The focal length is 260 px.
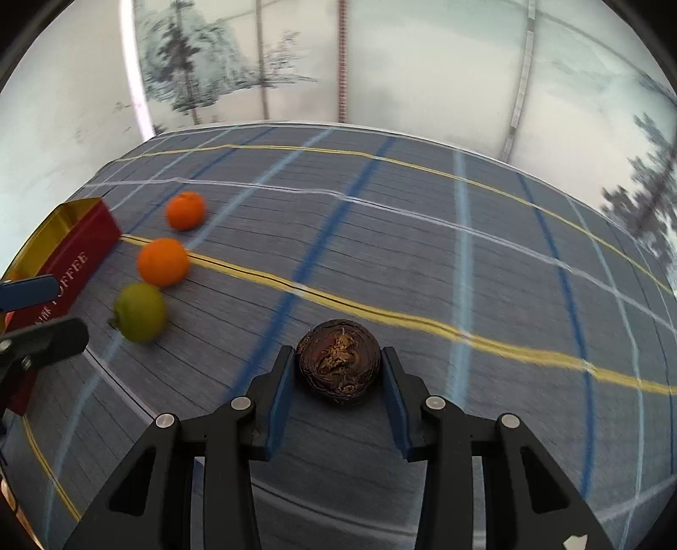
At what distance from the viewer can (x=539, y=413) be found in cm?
9.9

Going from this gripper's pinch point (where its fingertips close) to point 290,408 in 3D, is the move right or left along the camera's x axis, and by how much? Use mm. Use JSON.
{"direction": "left", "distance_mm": 22}

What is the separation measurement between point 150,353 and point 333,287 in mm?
122

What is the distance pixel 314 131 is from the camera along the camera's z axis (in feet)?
1.18

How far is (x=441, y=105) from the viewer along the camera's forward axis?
529 millimetres

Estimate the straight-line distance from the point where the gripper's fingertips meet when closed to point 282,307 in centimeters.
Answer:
4.4

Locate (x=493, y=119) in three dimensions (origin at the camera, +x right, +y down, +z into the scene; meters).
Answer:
(0.419, -0.446, 0.488)

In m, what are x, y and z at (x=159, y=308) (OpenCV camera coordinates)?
(-0.097, 0.012, 0.120)

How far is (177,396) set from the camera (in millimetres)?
110

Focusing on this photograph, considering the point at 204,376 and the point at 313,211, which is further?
the point at 313,211

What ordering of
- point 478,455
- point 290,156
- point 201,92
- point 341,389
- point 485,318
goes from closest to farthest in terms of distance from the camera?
point 478,455 → point 341,389 → point 485,318 → point 290,156 → point 201,92

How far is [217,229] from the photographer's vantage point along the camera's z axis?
19.7 cm

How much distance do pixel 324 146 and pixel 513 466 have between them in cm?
36.3

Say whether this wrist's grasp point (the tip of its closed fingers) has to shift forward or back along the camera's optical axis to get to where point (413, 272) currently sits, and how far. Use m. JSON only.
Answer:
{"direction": "forward", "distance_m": 0.036}

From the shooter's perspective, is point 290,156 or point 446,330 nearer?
point 446,330

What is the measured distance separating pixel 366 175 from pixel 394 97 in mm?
528

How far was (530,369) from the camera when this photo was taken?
0.12 m

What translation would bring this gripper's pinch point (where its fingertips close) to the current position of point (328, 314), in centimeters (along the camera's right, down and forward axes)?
(-0.5, -2.1, 1.5)

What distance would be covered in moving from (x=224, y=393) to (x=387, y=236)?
5.92 inches

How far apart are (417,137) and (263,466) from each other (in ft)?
1.46

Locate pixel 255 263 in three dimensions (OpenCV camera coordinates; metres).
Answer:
(-0.054, -0.016, 0.170)

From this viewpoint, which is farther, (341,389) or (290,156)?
(290,156)

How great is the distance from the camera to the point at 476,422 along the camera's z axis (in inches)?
2.60

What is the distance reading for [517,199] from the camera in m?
0.24

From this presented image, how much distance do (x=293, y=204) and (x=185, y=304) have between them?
0.12m

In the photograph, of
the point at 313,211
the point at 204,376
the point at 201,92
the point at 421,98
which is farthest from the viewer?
the point at 201,92

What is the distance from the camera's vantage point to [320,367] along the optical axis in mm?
99
